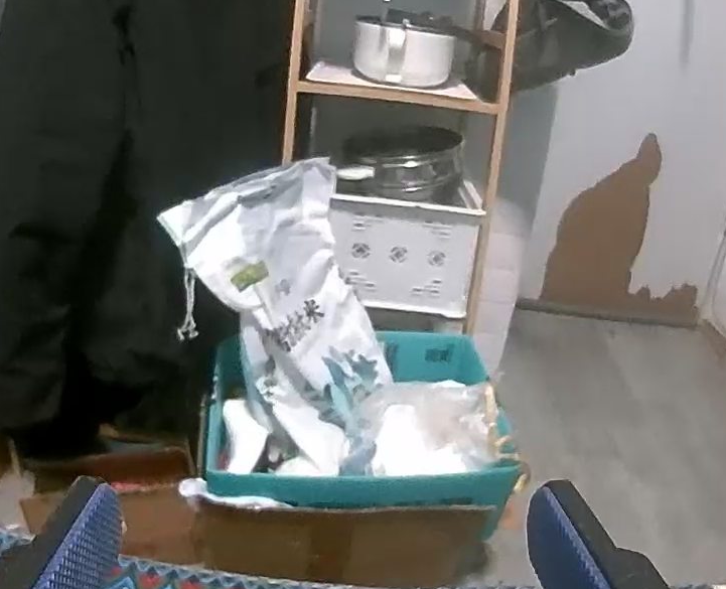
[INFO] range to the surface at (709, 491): 1.15 m
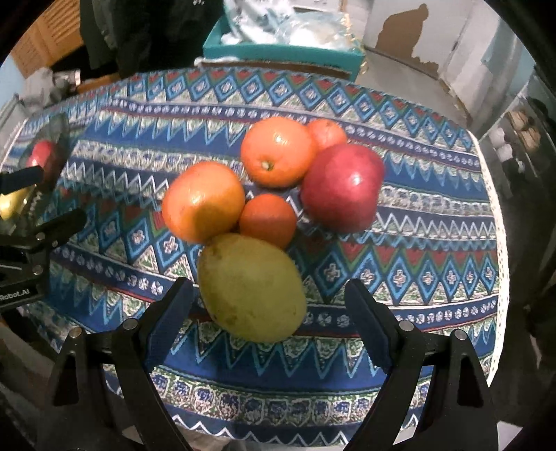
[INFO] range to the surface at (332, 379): 0.13 m
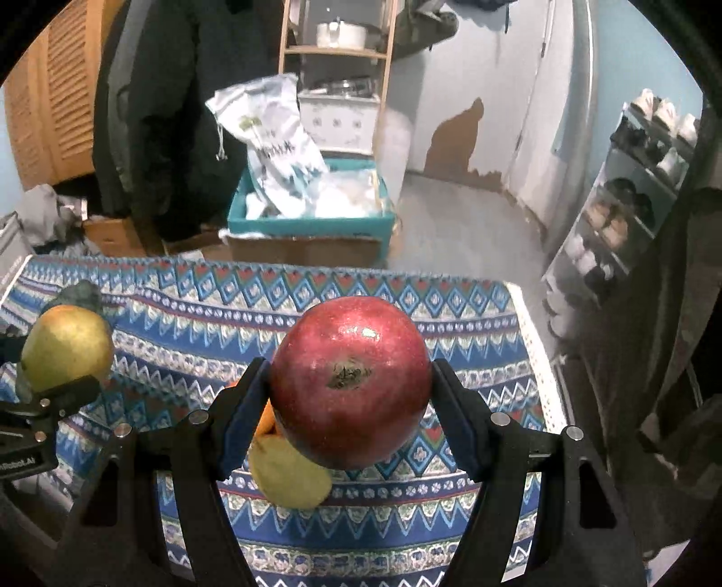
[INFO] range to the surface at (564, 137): 1.00 m
